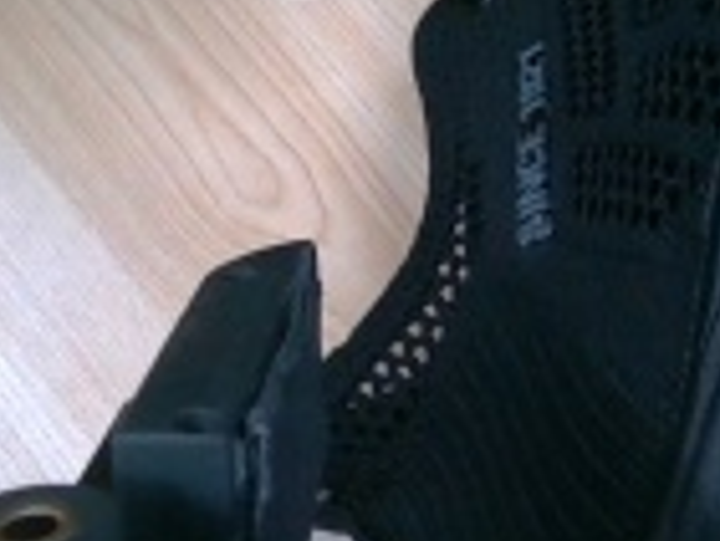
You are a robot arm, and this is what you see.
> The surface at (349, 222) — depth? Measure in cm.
The depth is 24.1 cm.
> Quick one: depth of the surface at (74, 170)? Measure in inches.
Looks like 10.1 in.
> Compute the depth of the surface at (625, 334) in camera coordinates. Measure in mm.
Looks like 156 mm.
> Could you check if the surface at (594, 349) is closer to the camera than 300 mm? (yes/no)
Yes
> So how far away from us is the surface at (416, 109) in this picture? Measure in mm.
Roughly 246 mm from the viewpoint.
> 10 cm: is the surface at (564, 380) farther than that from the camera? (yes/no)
Yes
